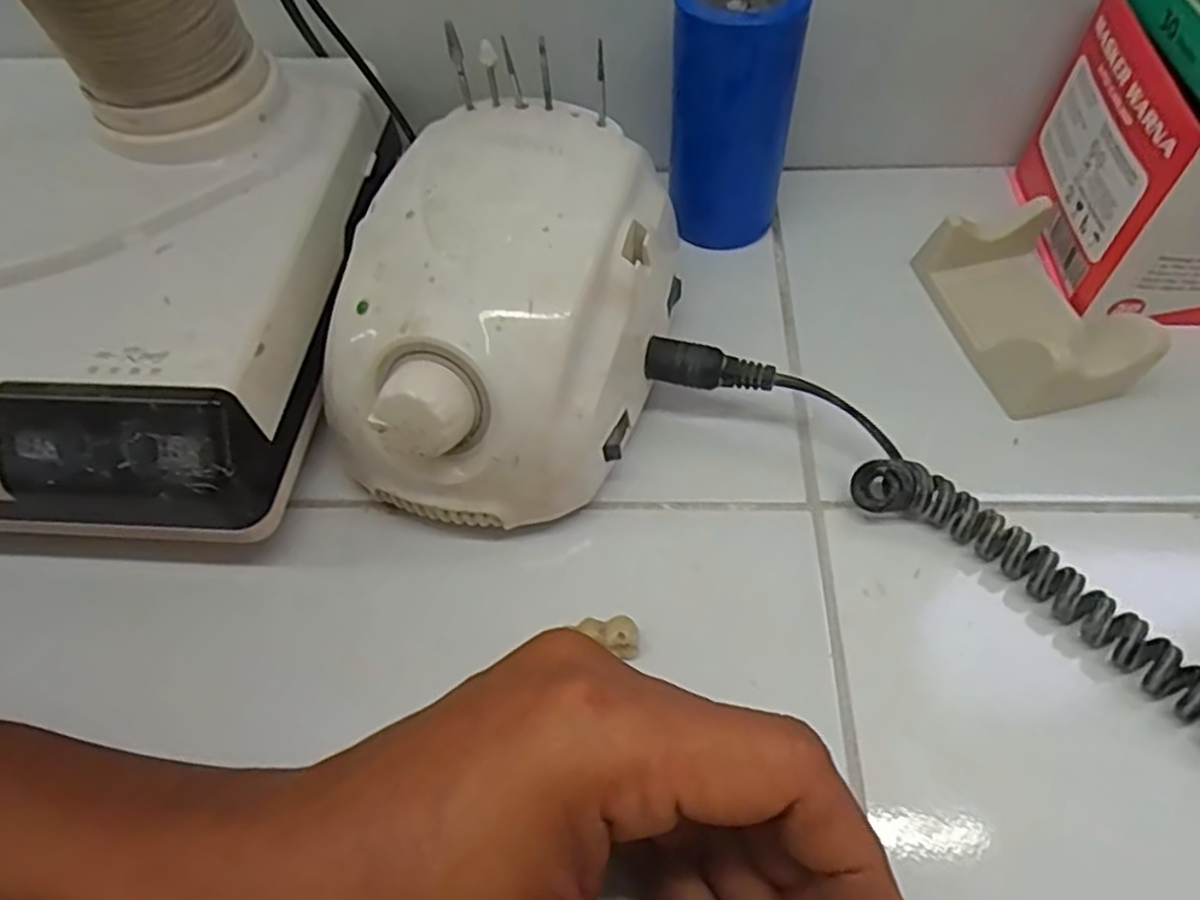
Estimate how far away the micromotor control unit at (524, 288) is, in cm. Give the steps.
Opposite edges: (503, 100), (500, 527)
Physical span ≈ 15.0 cm
Span in pixels = √((503 - 500)² + (527 - 100)²) = 427 px
Focal length ≈ 740 px
Distance = focal length × physical span / span in pixels = 740 × 15.0 / 427 = 26.0 cm
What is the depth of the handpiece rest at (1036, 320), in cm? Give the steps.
Opposite edges: (947, 217), (1111, 398)
Physical span ≈ 9.5 cm
Span in pixels = √((1111 - 947)² + (398 - 217)²) = 244 px
Distance = focal length × physical span / span in pixels = 740 × 9.5 / 244 = 28.8 cm
